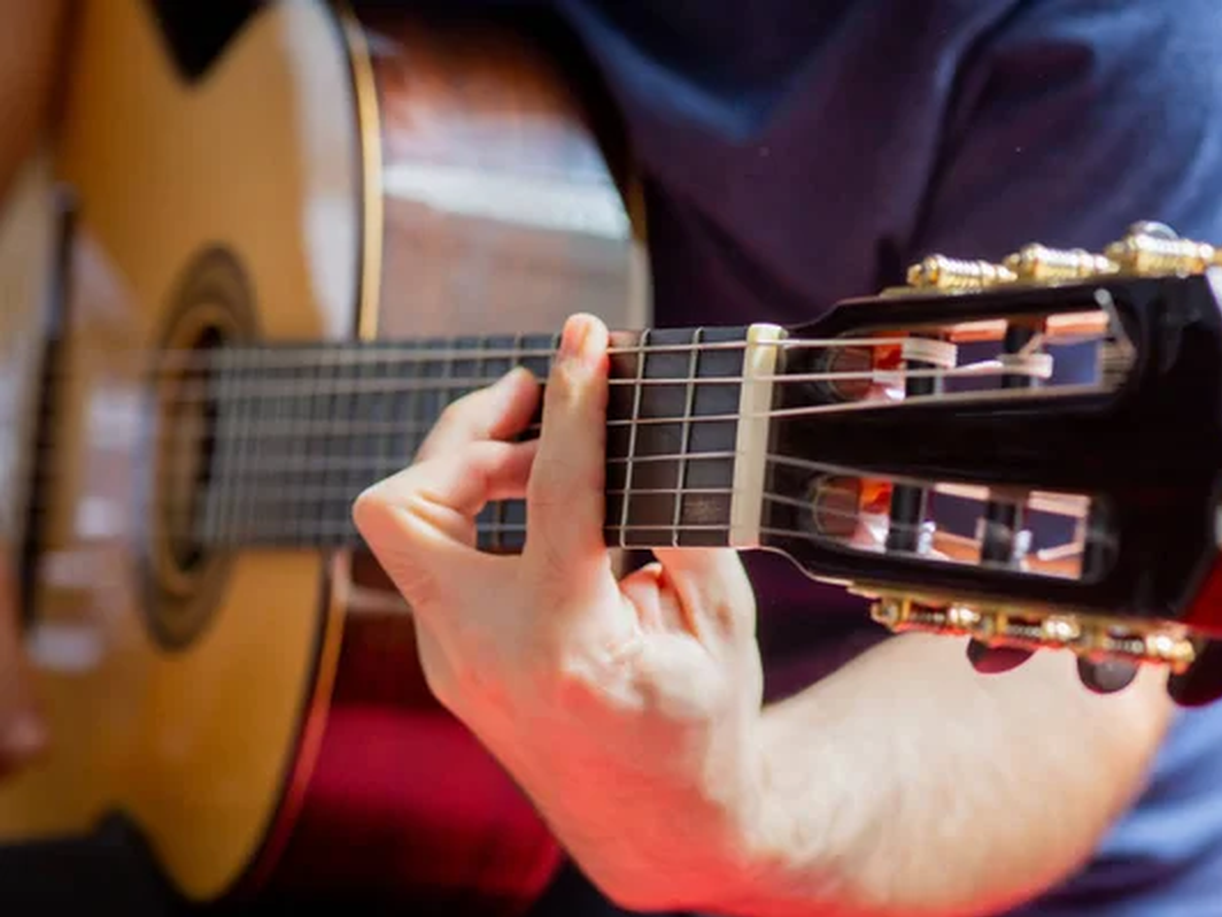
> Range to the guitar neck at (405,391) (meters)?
About 0.671 m
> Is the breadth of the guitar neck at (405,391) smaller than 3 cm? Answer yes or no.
No
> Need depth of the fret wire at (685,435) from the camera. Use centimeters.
About 53.5 cm
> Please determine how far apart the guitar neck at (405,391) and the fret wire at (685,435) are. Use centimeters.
About 15.9 cm
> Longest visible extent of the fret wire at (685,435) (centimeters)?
About 5.0 cm
